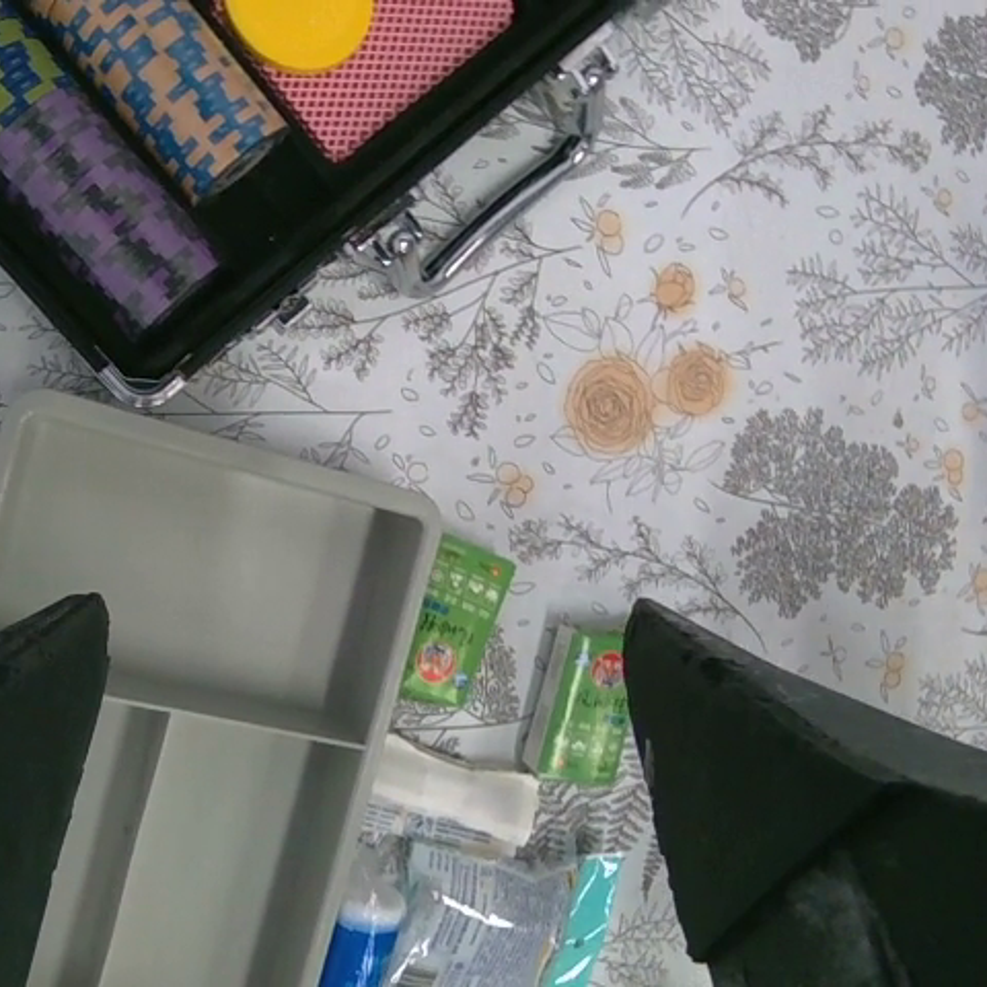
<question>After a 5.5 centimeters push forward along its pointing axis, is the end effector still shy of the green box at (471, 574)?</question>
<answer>yes</answer>
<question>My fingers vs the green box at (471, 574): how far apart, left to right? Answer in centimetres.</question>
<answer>right 3.9 centimeters</answer>
